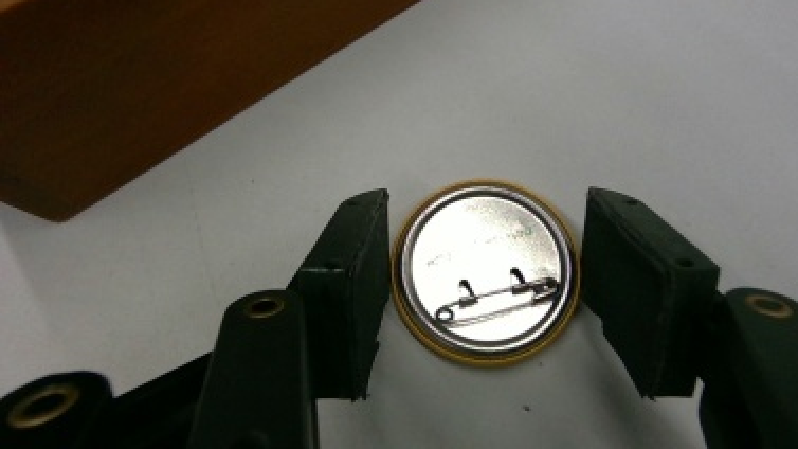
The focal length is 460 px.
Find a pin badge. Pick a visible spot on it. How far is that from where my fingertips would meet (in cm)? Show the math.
Where the fingertips would meet: at (484, 230), depth ≈ 11.2 cm
Pin badge: at (485, 270), depth ≈ 9.3 cm
Ahead = object depth − fingertip depth = 9.3 − 11.2 = -1.9 cm
Right of the fingertips ≈ -0.1 cm
Down from the fingertips ≈ 0.7 cm
Straight-line distance = √(ahead² + right² + down²) = √((-1.9)² + (-0.1)² + 0.7²) = 2.0 cm
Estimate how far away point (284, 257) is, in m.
0.111
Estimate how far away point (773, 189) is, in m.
0.117
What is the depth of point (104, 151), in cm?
10.9
